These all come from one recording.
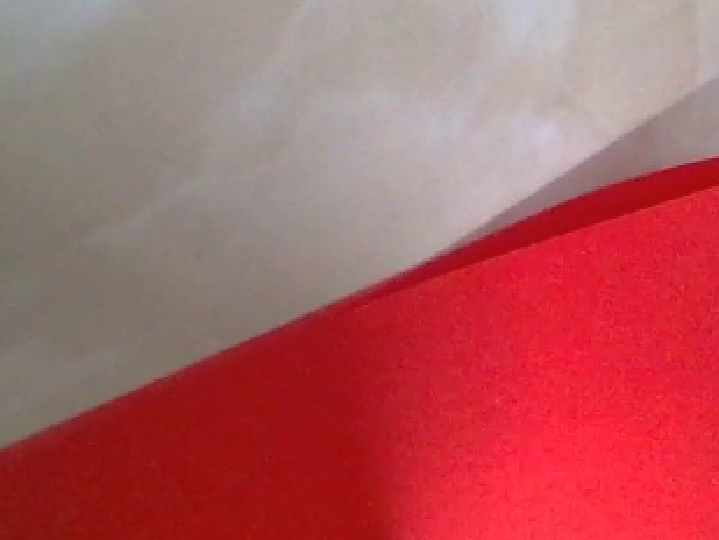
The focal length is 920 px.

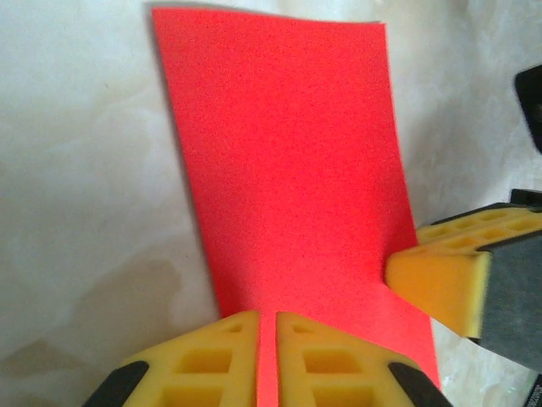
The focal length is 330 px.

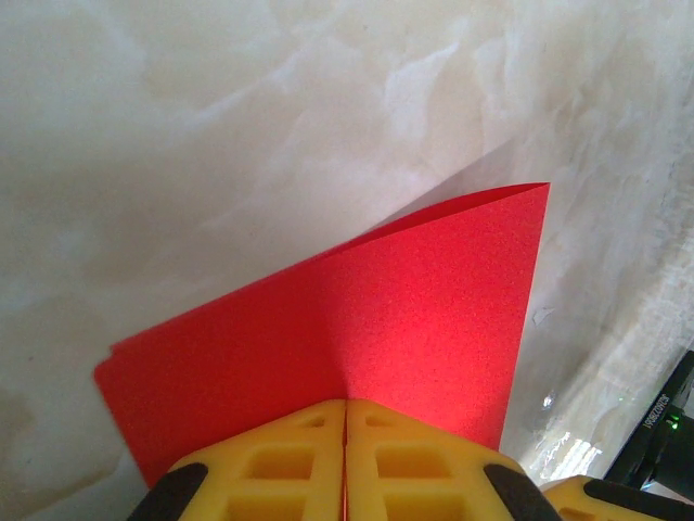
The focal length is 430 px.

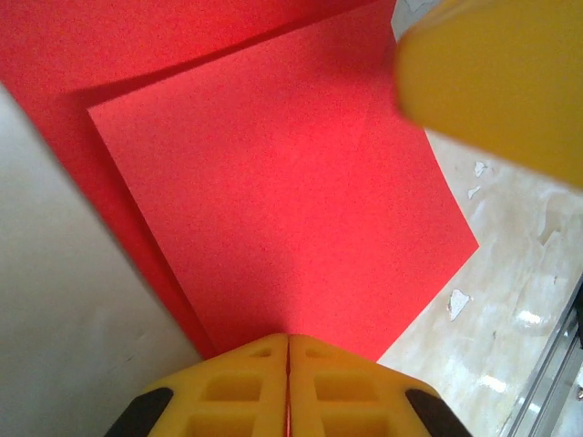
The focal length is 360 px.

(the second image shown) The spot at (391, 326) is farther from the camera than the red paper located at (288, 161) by 4 cm.
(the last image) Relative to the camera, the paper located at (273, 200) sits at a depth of 9 cm.
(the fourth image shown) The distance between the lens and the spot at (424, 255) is 13 cm.
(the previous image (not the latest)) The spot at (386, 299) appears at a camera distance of 9 cm.
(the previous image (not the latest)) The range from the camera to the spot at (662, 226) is 22 cm.
